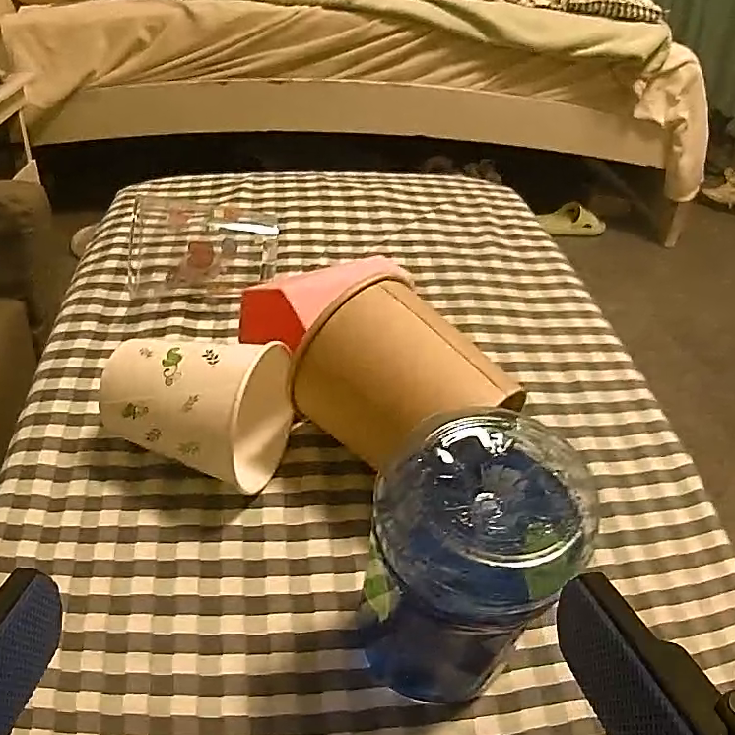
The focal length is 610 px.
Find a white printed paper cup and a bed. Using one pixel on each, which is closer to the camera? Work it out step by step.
White printed paper cup: pixel (191, 400), depth ≈ 26.6 cm
Bed: pixel (330, 44), depth ≈ 125.2 cm
Depths: 26.6 < 125.2
Answer: white printed paper cup
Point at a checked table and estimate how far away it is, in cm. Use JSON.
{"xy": [231, 714], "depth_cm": 21.9}
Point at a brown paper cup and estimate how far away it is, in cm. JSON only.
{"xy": [388, 370], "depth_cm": 26.6}
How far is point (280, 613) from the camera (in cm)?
25.4
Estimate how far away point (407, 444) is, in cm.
18.3
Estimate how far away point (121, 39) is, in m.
1.233
